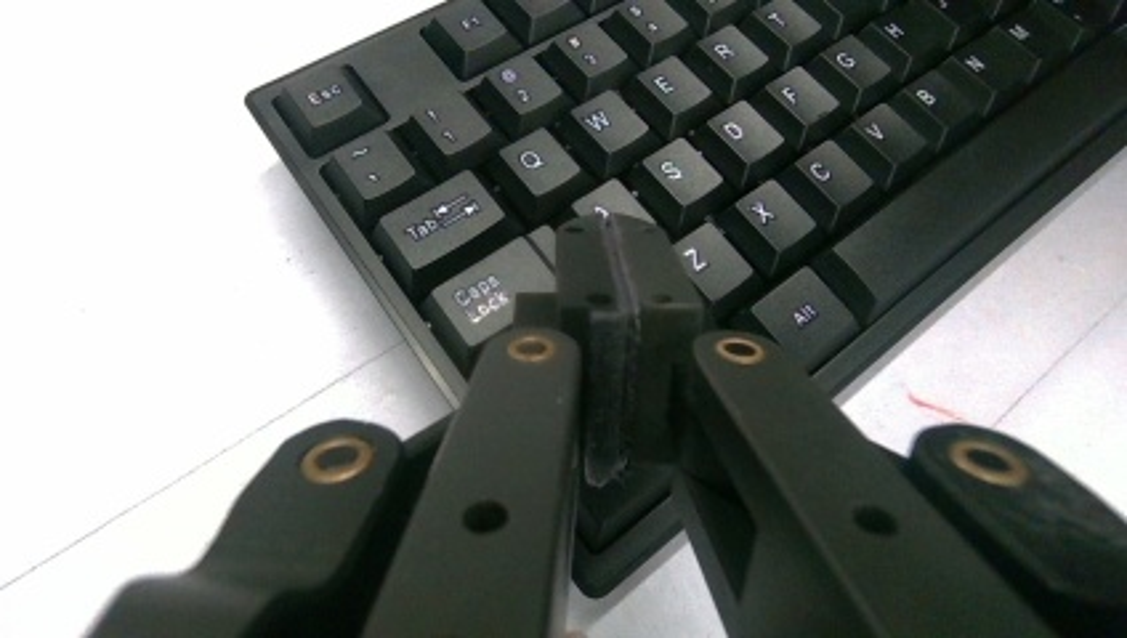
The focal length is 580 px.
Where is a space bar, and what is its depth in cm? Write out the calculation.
Location: (905, 240)
Edge pixels: (967, 145), (1012, 201)
Size in the image = sqrt((1012 - 967)**2 + (201 - 145)**2) = 72 px
Actual size ~ 1.6 cm
Distance = focal length * actual size / size in the image = 580 * 1.6 / 72 = 12.9 cm
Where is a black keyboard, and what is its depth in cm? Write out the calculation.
Location: (843, 139)
Edge pixels: (312, 200), (1056, 200)
Size in the image = 1056 - 312 = 744 px
Actual size ~ 16.6 cm
Distance = focal length * actual size / size in the image = 580 * 16.6 / 744 = 12.9 cm
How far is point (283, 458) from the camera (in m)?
0.061
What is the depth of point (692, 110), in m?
0.129
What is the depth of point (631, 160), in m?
0.125
